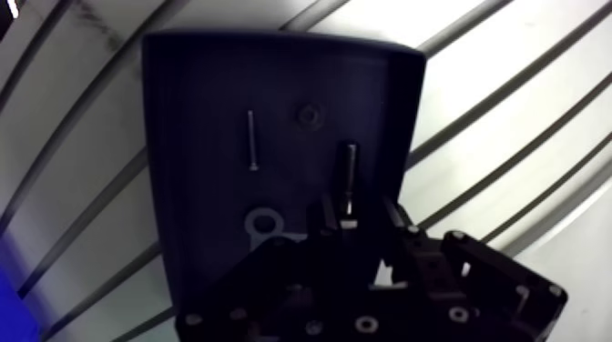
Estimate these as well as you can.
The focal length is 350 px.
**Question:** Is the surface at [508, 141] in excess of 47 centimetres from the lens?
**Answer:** no

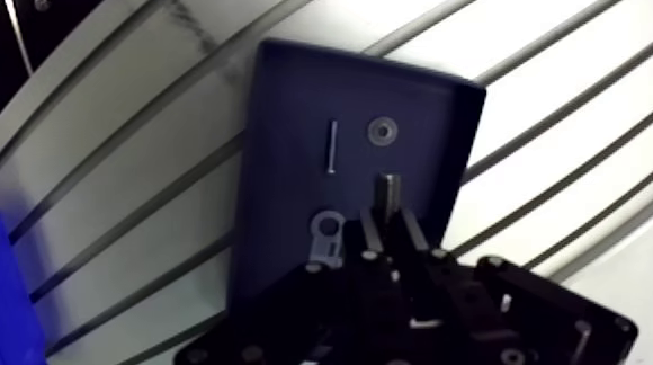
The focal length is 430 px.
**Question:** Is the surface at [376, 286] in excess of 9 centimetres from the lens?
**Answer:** yes

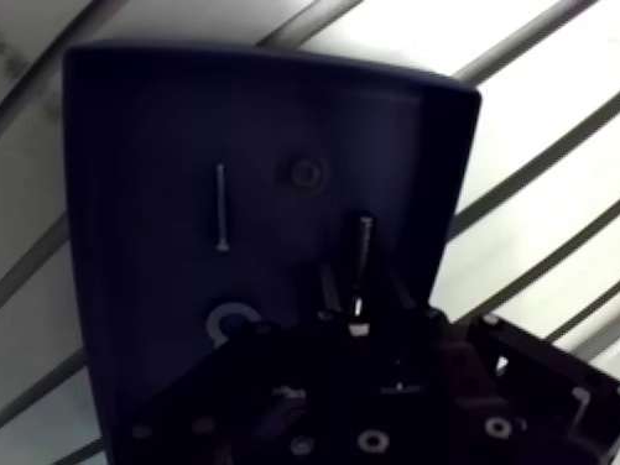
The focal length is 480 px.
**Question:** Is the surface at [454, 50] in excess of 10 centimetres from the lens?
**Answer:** yes

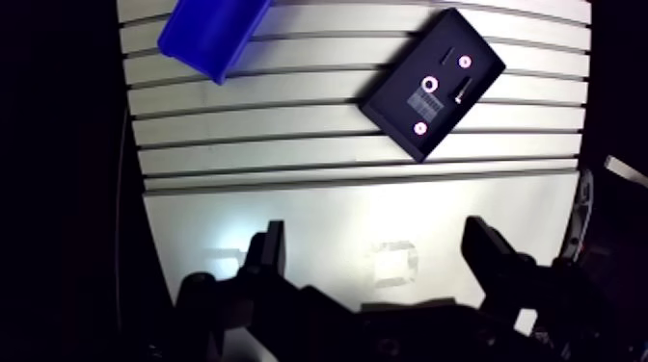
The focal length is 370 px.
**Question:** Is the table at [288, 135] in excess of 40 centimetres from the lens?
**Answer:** yes

